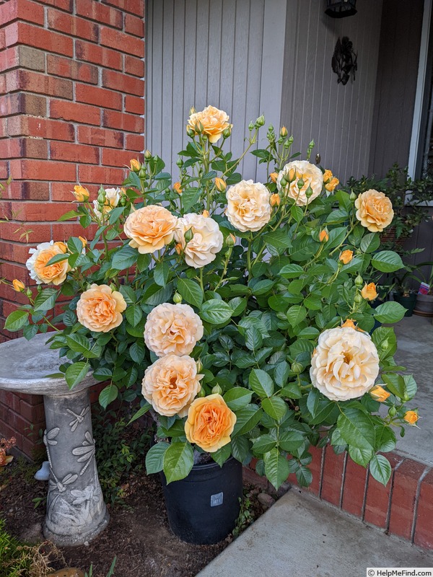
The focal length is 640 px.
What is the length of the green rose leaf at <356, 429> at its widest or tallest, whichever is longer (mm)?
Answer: 88 mm
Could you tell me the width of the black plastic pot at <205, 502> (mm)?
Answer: 253 mm
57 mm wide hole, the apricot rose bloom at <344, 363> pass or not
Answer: No
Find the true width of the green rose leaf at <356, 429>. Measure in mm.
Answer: 61 mm
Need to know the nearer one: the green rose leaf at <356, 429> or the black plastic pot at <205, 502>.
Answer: The green rose leaf
